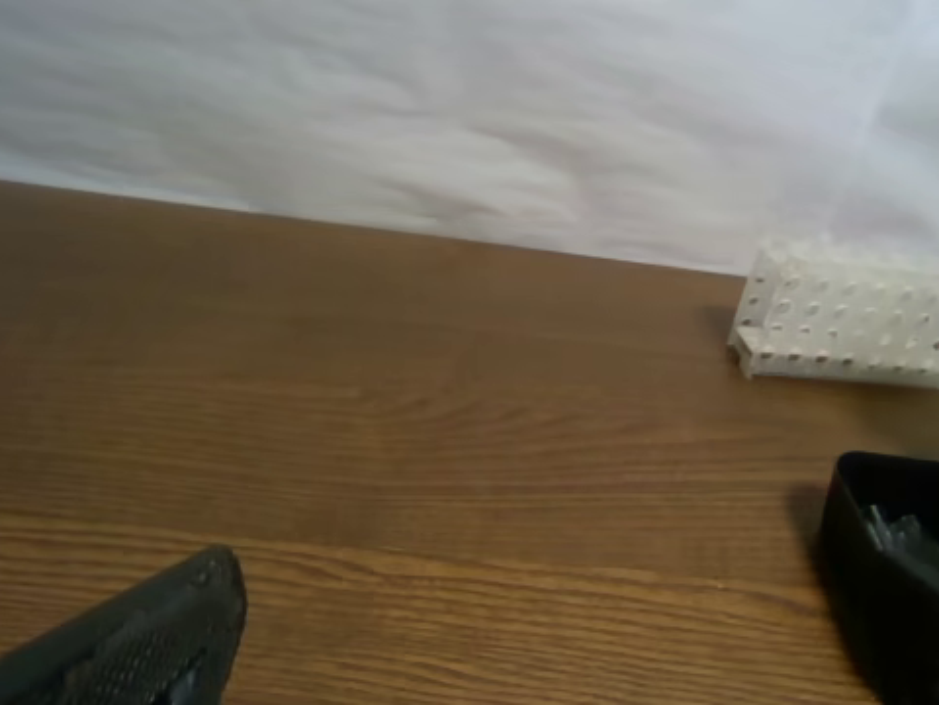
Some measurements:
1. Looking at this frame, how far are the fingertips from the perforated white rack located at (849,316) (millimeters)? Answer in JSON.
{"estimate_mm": 432}
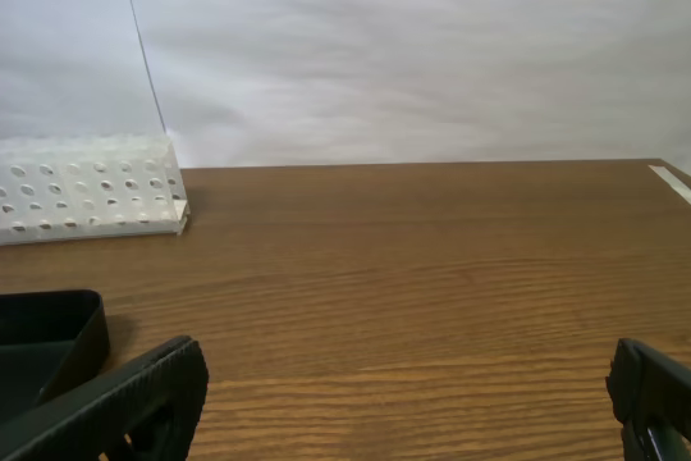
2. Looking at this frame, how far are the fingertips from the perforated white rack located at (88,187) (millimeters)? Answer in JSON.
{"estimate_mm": 443}
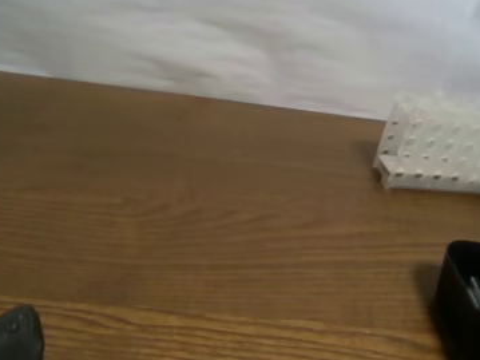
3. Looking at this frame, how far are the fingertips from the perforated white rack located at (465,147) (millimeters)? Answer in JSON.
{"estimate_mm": 437}
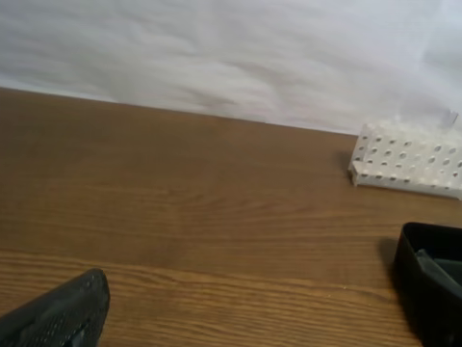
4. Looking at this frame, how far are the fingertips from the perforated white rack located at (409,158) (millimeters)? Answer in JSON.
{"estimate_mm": 435}
